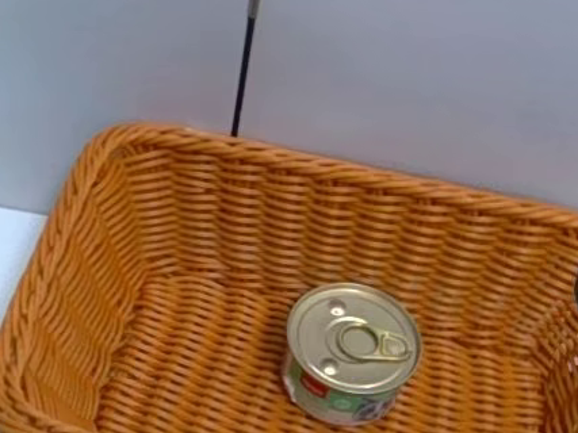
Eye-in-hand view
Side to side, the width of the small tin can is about 6.4 centimetres.
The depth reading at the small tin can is 44.1 centimetres.
